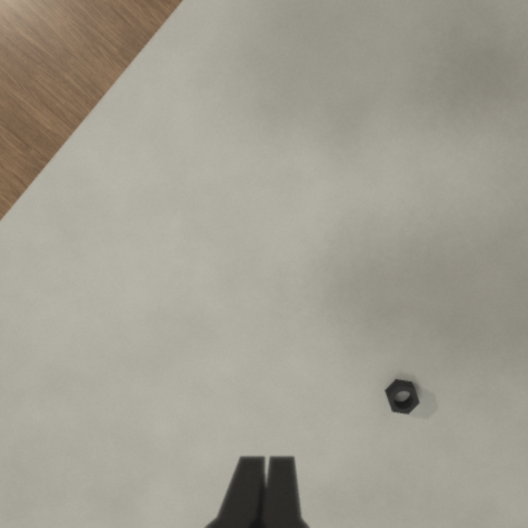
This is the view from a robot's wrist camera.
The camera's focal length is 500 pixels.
1. The nut at <406, 404> is on the left or the right of the end effector?
A: right
B: left
A
2. The spot at <306, 504>: how do the jaws need to move on all three axes to get there?
A: right by 0.7 cm, up by 13.9 cm and forward by 15.4 cm
B: right by 0.7 cm, down by 13.9 cm and forward by 15.4 cm
B
3. How far forward is the nut at <406, 404>, measured from the fingertips along where the gripper points?
A: 22.1 cm
B: 15.3 cm
C: 31.8 cm
B
4. Which side of the fingers is the spot at <324, 476> on, and how far over (cm)?
right by 1.8 cm
5. Along the approach axis only, how far from the fingertips to the spot at <324, 476>?
A: 30.1 cm
B: 15.5 cm
B
